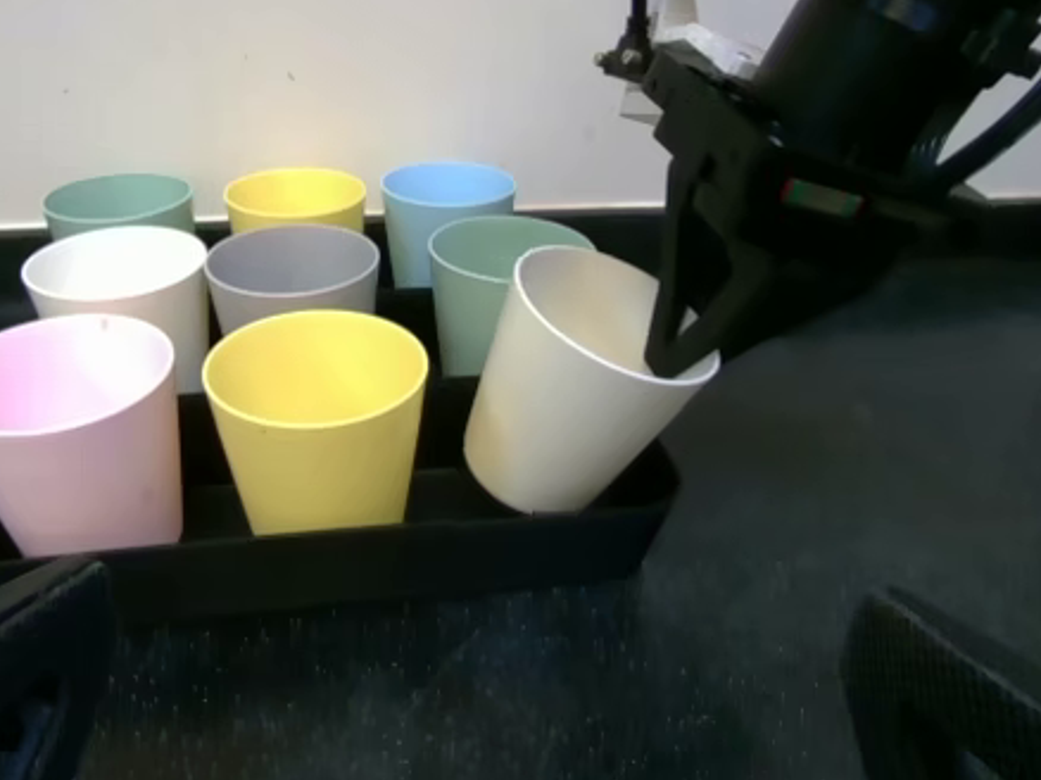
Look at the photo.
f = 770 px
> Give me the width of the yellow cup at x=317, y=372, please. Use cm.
6.4 cm.
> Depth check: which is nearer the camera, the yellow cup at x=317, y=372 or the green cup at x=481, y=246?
The yellow cup.
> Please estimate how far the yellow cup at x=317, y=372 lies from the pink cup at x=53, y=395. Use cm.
9.5 cm.
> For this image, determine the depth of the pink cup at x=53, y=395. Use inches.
11.0 in.
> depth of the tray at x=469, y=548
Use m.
0.276 m.
